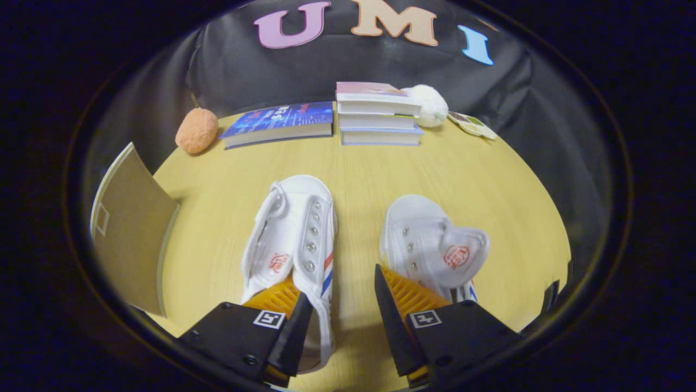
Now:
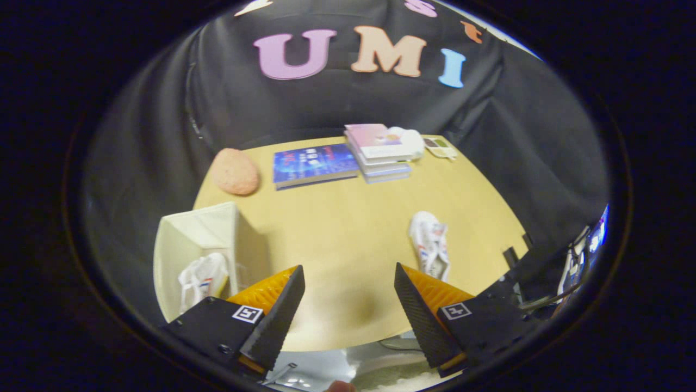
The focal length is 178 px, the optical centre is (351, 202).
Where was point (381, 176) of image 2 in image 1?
[366, 135]
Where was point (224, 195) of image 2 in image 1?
[183, 155]
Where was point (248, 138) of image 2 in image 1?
[241, 106]
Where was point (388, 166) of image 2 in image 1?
[379, 120]
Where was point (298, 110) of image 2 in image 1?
[293, 75]
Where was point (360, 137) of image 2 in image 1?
[347, 87]
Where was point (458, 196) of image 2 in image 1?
[498, 185]
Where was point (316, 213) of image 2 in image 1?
[243, 177]
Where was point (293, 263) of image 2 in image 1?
[183, 240]
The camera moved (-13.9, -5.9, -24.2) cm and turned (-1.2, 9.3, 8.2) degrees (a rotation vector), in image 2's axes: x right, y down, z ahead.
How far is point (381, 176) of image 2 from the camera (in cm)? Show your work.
Same point in image 1: (366, 135)
Lens distortion: too large to triangulate
Depth by eye ≈ 56.2 cm
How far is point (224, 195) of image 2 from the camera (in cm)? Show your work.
Same point in image 1: (183, 155)
Lens distortion: too large to triangulate
Depth by eye ≈ 48.6 cm
